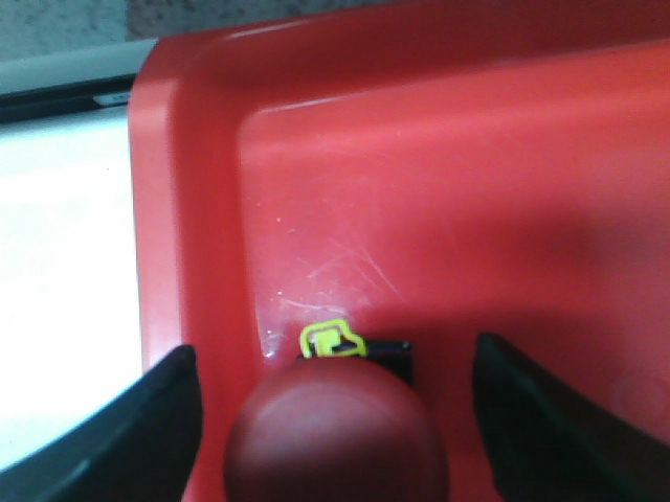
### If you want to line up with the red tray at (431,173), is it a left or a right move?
Right, judging by the image.

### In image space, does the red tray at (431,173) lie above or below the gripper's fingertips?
In the frame, the red tray at (431,173) is above the gripper's fingertips.

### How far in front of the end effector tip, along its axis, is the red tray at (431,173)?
70 millimeters ahead.

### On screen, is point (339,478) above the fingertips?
No.

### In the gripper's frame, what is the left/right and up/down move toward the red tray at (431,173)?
Move 30 millimeters right and 31 millimeters up.

